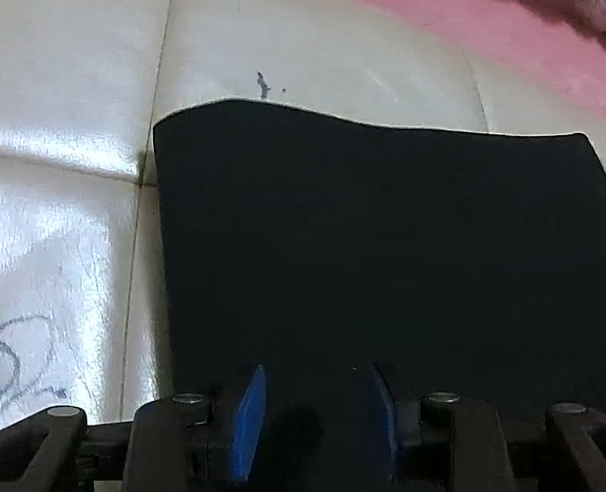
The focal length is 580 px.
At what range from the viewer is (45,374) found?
19.1cm

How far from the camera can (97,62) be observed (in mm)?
250

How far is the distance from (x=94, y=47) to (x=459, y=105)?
0.742 feet

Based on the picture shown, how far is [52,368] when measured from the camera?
0.19 m

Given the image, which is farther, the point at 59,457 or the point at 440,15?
the point at 440,15

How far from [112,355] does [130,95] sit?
12.0cm

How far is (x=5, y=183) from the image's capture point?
0.687 feet

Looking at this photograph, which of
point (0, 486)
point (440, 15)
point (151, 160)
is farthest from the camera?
point (440, 15)

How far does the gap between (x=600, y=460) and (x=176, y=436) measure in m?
0.07

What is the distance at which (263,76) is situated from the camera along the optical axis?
29.1cm

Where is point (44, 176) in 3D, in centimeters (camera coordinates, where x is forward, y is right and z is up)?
(21.8, -10.7, 2.8)

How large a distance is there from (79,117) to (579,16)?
459 millimetres

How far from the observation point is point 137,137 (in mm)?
244

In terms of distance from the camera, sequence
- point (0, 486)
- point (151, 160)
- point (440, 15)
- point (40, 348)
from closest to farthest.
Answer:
1. point (0, 486)
2. point (40, 348)
3. point (151, 160)
4. point (440, 15)

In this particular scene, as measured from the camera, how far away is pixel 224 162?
0.24m

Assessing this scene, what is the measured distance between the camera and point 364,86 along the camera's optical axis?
1.055 ft

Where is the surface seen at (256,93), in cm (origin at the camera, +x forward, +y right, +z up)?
(28.4, -2.4, 7.8)

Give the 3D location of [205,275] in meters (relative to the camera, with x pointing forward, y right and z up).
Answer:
(0.214, -0.037, -0.011)

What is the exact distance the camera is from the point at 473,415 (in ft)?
0.30

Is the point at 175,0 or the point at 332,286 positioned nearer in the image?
the point at 332,286

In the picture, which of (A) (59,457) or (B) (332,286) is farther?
(B) (332,286)

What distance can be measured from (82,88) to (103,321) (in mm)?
109

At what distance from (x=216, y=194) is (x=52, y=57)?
107 mm
